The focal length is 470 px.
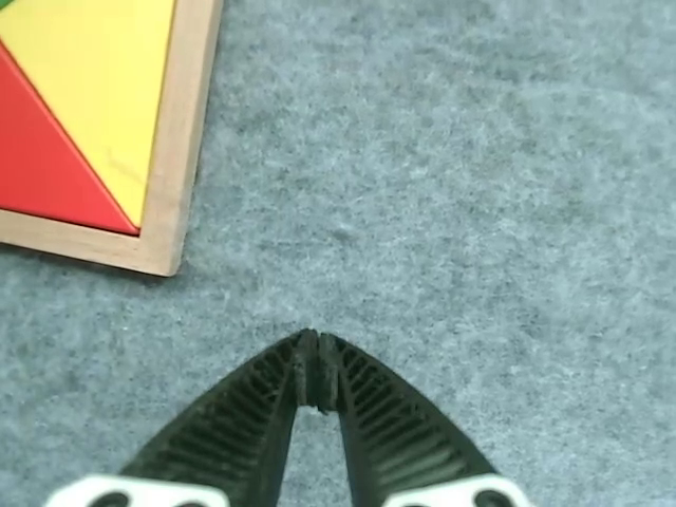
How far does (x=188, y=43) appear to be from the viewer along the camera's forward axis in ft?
0.44

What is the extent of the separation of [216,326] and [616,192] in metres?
0.13

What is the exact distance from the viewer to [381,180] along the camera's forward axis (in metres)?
0.15

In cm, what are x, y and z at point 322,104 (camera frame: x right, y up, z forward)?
(-0.8, 4.6, 14.5)

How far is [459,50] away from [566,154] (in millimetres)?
46

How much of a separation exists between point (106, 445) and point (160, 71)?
0.12 metres

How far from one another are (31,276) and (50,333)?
0.75 inches

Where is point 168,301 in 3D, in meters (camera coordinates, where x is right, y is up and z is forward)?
(-0.058, -0.015, 0.153)

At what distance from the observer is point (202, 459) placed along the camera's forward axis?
3.19 inches

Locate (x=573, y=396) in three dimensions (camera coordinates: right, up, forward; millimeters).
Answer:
(74, -48, 160)

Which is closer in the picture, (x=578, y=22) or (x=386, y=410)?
(x=386, y=410)

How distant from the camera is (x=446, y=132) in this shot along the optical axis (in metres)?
0.15

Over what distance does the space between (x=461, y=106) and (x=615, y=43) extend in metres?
0.05

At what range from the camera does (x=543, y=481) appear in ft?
0.54

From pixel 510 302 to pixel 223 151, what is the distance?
0.10 m

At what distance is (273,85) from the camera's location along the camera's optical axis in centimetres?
14.4

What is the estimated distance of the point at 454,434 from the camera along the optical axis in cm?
8.9

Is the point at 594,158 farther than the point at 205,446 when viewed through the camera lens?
Yes

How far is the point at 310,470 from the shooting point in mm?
161

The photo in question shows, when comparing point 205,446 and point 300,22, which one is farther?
point 300,22

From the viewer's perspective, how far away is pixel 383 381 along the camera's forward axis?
0.350ft
